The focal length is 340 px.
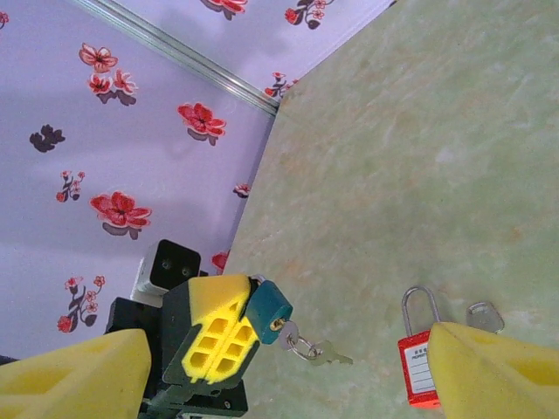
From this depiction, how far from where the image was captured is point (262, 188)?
0.692 metres

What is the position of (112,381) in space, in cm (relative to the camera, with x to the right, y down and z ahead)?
(-3.7, 3.7, 7.3)

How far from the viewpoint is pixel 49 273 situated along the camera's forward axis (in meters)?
0.628

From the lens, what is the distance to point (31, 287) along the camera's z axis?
0.613 metres

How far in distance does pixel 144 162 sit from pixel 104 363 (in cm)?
72.0

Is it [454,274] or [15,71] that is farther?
[15,71]

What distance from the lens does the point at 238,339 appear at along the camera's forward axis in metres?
0.206

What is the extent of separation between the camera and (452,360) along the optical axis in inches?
3.18

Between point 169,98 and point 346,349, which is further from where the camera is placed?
point 169,98

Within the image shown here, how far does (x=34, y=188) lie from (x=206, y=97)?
1.330 feet

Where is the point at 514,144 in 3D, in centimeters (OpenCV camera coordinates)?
(18.2, -5.2, 26.4)

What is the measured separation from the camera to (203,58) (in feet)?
2.586

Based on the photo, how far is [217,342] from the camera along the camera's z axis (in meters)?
0.200

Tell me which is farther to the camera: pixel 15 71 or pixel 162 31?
pixel 162 31

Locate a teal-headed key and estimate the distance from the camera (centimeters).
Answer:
(268, 301), 18.2 centimeters

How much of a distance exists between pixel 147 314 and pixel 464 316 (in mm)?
226

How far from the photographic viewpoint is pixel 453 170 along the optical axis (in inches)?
11.99

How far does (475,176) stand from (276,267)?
30.8cm
